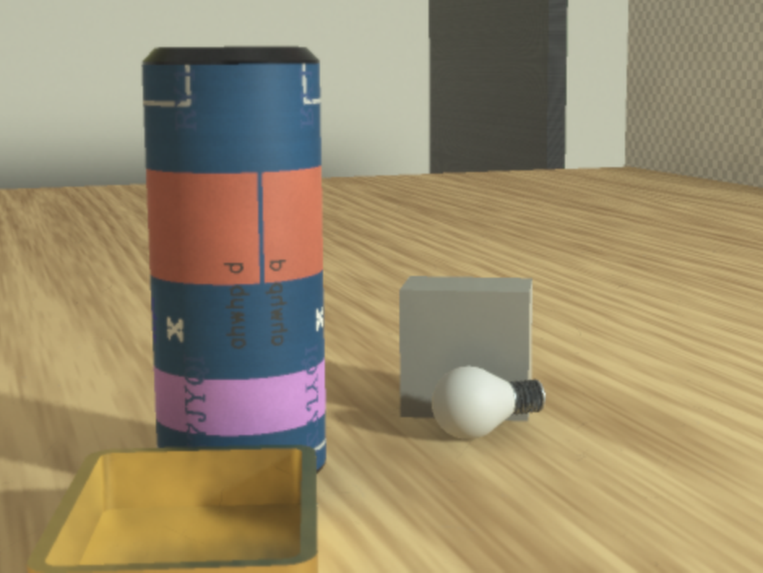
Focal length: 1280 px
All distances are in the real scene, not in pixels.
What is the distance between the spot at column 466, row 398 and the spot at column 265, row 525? 10.3 cm.
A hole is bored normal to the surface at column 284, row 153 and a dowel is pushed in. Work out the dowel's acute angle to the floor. 0 deg.
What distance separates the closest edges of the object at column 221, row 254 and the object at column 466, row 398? 4.4 cm.
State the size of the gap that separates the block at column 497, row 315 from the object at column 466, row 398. 0.6 cm.
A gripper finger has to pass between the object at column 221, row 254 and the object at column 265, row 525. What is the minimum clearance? 0.9 cm.
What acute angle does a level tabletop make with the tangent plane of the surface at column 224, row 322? 90 deg.
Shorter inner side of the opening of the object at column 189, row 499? 5.7 cm.
